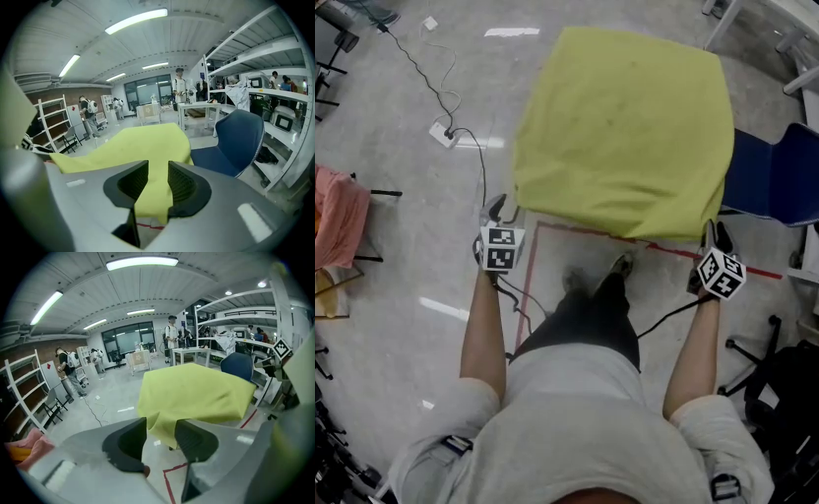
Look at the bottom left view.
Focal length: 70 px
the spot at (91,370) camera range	315.1cm
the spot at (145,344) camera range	448.9cm
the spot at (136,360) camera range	232.6cm
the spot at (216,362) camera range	203.4cm
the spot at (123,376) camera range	265.5cm
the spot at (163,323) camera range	400.8cm
